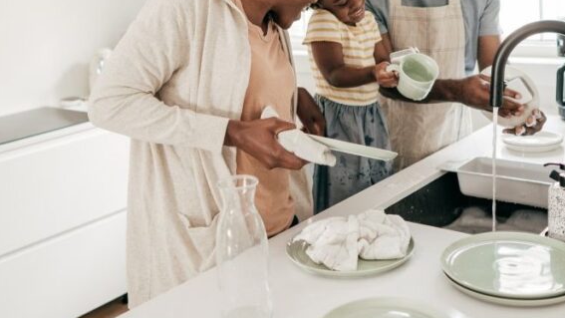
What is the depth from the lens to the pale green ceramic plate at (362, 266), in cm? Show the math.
Edges: (286, 253), (412, 254)
True size across the line of sight ≈ 23.0 cm
Size in pixels = √((412 − 286)² + (254 − 253)²) = 126 px
Focal length ≈ 690 px
Depth = focal length × true size ÷ size in pixels = 690 × 23.0 ÷ 126 = 126.0 cm
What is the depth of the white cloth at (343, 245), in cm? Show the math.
Edges: (291, 242), (408, 223)
True size across the line of sight ≈ 22.3 cm
Size in pixels = √((408 − 291)² + (242 − 223)²) = 119 px
Depth = focal length × true size ÷ size in pixels = 690 × 22.3 ÷ 119 = 129.3 cm
